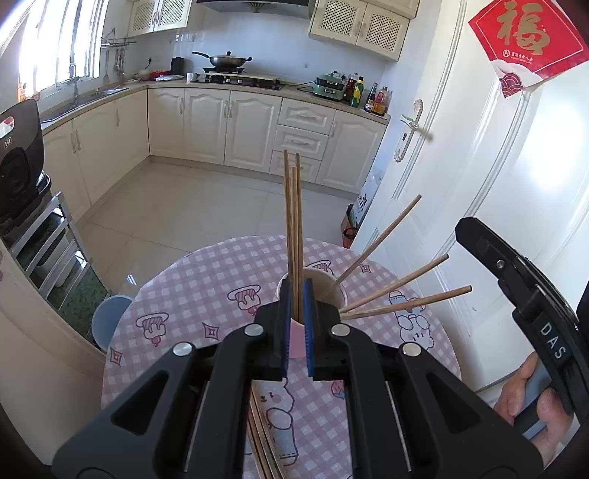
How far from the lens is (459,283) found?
450 mm

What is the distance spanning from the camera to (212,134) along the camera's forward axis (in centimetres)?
165.5

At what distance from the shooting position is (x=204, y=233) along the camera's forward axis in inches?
53.60

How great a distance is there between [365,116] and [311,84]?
0.668 meters

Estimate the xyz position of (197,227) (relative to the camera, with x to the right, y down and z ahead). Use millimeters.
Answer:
(-623, -70, 1378)

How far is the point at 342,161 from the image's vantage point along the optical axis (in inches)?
69.09

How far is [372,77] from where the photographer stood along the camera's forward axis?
163.6 centimetres

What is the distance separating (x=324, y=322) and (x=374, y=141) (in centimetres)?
181.1

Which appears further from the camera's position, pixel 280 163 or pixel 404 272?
pixel 280 163

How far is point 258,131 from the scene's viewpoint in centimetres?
163.5

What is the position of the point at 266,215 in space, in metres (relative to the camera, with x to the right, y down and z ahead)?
(-0.196, -0.171, 1.606)

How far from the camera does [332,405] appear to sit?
0.794 feet

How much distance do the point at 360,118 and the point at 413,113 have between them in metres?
0.987

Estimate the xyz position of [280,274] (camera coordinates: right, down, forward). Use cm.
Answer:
(-2.5, 5.9, 38.7)

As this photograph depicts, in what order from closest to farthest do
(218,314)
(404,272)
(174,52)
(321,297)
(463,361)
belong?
1. (321,297)
2. (218,314)
3. (463,361)
4. (404,272)
5. (174,52)

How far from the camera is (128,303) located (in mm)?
692

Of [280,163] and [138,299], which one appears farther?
[280,163]

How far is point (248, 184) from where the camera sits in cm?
183.1

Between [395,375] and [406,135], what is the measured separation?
81.4cm

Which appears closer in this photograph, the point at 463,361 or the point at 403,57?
the point at 463,361

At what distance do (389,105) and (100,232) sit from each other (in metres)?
2.328

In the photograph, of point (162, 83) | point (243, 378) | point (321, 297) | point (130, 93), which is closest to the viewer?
point (243, 378)

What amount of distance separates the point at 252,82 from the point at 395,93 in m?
1.127
